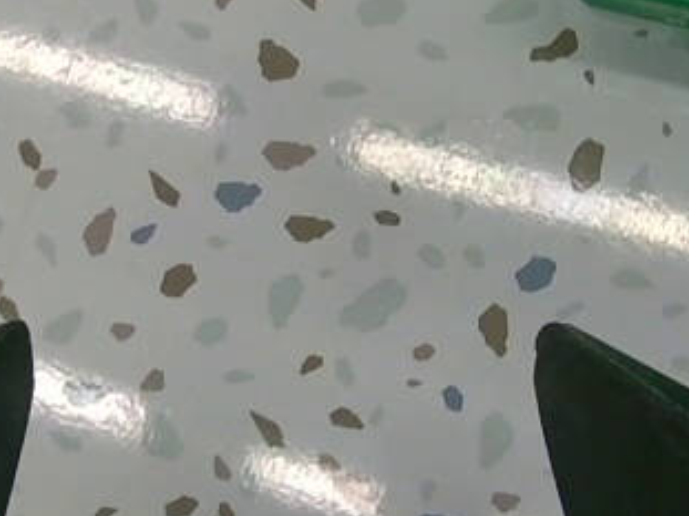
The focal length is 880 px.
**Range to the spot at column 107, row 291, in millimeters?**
Depth: 354 mm.

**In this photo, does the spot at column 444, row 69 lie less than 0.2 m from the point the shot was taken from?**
no

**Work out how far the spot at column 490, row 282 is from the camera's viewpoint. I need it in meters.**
Depth: 0.338 m.

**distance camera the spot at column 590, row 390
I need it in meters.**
About 0.126 m from the camera.

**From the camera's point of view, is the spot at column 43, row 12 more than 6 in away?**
yes

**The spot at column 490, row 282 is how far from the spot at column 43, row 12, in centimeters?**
Close to 21.9 cm.

